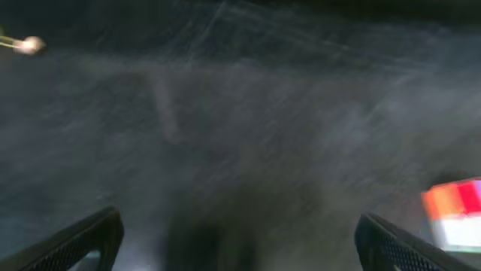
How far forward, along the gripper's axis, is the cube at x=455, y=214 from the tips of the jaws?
It's 9 cm.
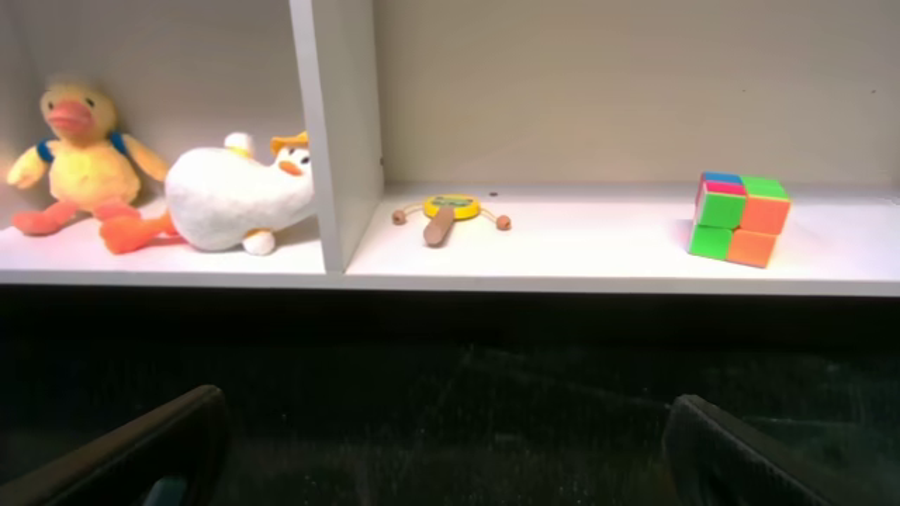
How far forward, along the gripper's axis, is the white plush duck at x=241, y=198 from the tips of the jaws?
It's 24 cm.
